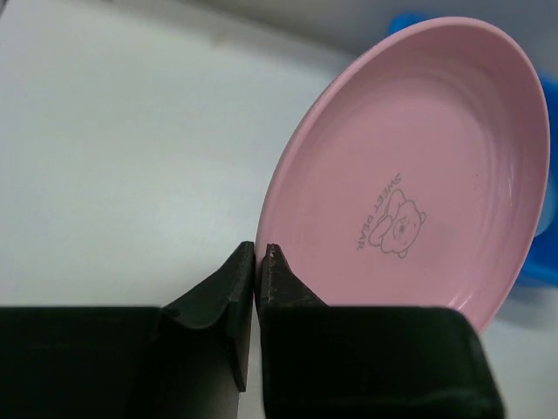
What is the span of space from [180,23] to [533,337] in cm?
69.8

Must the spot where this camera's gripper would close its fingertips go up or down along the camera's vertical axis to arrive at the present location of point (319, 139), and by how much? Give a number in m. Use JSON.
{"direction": "up", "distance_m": 0.049}

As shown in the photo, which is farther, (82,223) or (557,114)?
(557,114)

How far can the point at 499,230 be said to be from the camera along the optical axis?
0.226 m

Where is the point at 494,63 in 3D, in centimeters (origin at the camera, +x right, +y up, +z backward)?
(11.0, 7.4, -16.8)

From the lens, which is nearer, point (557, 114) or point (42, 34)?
point (42, 34)

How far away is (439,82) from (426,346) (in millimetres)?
176

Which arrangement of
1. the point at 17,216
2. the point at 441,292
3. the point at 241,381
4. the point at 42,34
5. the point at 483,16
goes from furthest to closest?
1. the point at 483,16
2. the point at 42,34
3. the point at 17,216
4. the point at 441,292
5. the point at 241,381

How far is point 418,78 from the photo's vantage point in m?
0.166

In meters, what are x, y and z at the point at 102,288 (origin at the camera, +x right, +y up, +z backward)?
(-0.187, -0.083, -0.374)

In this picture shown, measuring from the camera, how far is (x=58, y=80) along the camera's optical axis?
421mm

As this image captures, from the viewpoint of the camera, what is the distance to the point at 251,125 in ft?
1.561

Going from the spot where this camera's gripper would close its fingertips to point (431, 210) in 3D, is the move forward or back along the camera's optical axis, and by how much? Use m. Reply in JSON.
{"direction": "forward", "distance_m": 0.050}

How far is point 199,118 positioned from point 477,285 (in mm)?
372

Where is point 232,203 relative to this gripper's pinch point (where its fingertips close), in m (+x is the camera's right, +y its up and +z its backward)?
(-0.046, 0.028, -0.290)

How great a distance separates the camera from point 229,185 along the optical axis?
444 millimetres

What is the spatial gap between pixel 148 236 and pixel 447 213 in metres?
0.319

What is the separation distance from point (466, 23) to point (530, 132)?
0.301 feet

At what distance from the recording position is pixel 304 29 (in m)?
0.545

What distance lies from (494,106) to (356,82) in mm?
99

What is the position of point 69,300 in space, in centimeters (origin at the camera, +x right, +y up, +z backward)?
(-21.7, -9.4, -36.2)

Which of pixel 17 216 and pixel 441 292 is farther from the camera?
pixel 17 216

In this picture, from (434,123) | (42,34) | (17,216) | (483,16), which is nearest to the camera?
(434,123)

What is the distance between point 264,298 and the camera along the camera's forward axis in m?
0.087

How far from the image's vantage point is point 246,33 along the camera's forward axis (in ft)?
1.690

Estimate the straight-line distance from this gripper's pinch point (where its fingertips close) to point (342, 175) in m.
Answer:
0.053

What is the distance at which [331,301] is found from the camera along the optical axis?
0.186 m
